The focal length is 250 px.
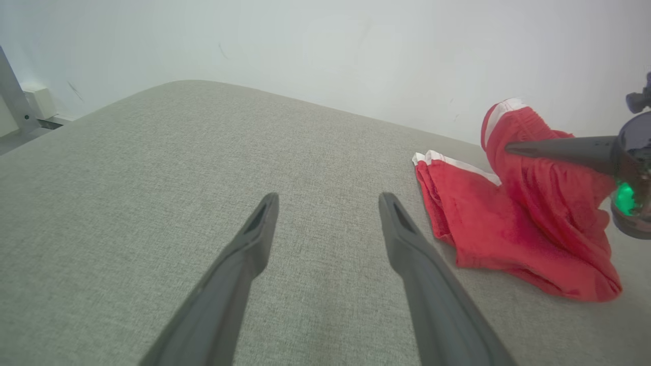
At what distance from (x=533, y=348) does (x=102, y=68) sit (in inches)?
38.15

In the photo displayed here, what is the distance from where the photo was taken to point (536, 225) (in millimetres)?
219

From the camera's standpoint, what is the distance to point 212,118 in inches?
12.64

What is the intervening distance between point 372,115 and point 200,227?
524mm

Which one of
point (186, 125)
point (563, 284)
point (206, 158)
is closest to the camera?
point (563, 284)

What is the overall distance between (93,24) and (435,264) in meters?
0.881

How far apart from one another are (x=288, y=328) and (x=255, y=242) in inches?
3.97

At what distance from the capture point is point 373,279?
0.615 feet

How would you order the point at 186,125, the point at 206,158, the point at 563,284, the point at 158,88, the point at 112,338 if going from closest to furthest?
1. the point at 112,338
2. the point at 563,284
3. the point at 206,158
4. the point at 186,125
5. the point at 158,88

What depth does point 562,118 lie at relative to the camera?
563mm

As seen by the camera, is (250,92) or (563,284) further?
(250,92)

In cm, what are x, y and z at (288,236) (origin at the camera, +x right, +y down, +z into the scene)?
(-3.0, 3.5, 20.1)

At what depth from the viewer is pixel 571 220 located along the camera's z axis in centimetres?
19.1

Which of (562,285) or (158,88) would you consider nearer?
(562,285)

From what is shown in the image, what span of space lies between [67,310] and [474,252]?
285 mm

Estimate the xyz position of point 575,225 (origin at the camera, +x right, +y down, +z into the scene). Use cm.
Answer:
(20.3, 2.6, 19.1)

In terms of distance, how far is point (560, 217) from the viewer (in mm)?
192

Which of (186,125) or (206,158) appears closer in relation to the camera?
(206,158)

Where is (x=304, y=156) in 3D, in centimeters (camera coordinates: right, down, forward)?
(-2.4, -4.2, 28.2)

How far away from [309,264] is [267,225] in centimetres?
10.4

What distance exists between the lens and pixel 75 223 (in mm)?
177

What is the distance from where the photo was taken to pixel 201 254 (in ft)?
0.581

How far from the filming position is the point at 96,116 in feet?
0.974
